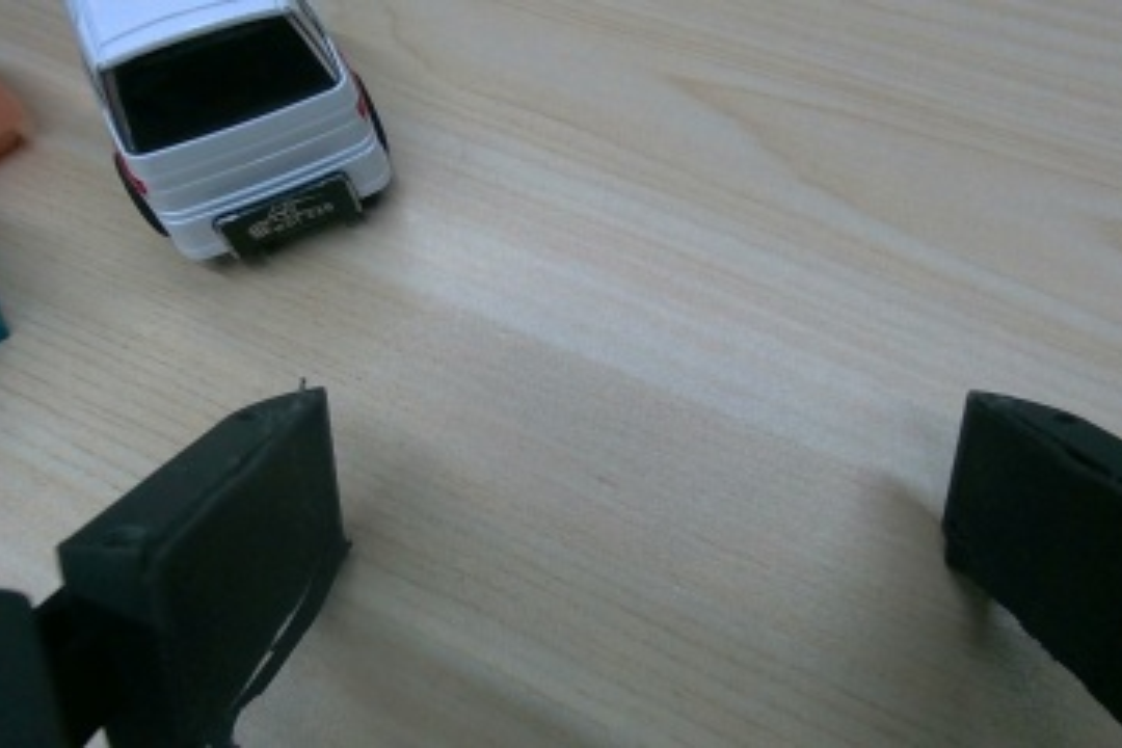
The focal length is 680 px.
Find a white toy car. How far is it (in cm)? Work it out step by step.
Pixel: (235, 101)
Opposite edges: (115, 141), (347, 68)
Apparent size = √((347 - 115)² + (141 - 68)²) = 243 px
True size ≈ 3.6 cm
Depth = focal length · true size / apparent size = 680 · 3.6 / 243 = 10.1 cm
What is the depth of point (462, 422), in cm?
10.6
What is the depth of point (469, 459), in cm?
10.3
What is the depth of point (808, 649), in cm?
9.0
